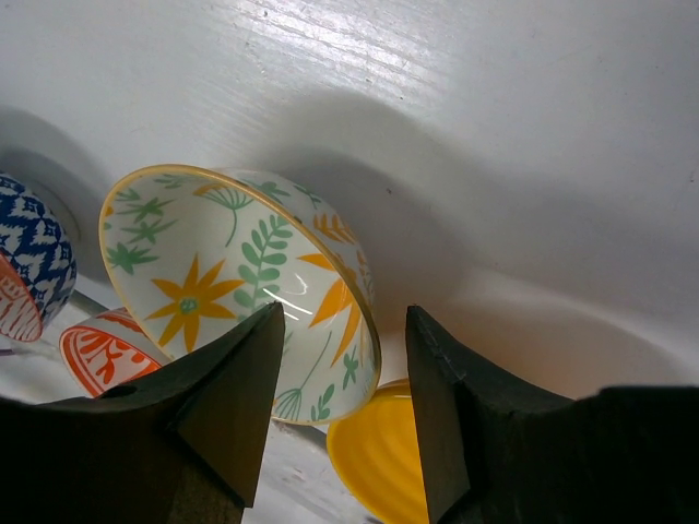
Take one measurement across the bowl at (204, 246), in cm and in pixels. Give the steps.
True size: about 10.8 cm
Edges: (107, 196), (379, 354)
Size in pixels = sqrt((379 - 107)^2 + (354 - 196)^2) = 315 px
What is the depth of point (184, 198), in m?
0.171
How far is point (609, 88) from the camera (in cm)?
11.9
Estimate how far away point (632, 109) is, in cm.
11.9
